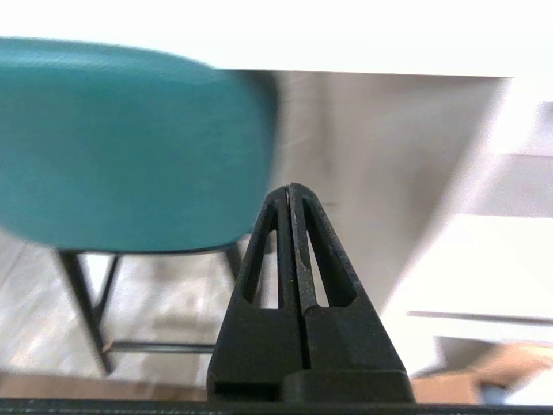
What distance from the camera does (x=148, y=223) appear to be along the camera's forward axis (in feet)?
1.364

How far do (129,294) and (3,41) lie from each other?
912mm

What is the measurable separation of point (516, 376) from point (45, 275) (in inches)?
46.94

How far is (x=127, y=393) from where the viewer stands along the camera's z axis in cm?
88.8

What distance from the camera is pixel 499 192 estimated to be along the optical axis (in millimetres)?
687

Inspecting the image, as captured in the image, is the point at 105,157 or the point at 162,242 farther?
the point at 162,242

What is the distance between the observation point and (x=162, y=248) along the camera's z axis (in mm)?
474

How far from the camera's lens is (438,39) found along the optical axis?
0.826 ft

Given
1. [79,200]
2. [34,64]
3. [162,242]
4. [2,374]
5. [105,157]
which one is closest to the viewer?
[34,64]

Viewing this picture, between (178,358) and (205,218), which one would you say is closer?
(205,218)

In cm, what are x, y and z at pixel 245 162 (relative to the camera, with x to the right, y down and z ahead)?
(-3.1, -4.3, 36.2)

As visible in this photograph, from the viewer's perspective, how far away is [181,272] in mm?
1097

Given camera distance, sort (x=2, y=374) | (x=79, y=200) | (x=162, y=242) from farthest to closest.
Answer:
1. (x=2, y=374)
2. (x=162, y=242)
3. (x=79, y=200)

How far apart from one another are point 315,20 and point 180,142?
139 mm

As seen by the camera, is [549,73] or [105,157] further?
[105,157]

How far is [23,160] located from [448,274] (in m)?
0.559

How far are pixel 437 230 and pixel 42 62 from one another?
383 mm

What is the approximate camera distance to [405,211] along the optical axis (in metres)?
0.500

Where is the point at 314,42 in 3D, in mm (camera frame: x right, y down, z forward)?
(25, -111, 253)

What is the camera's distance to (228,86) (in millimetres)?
279

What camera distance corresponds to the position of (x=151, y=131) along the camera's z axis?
0.949 feet

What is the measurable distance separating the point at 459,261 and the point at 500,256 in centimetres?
6.8

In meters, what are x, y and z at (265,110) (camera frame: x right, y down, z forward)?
(-0.010, -0.086, 0.330)
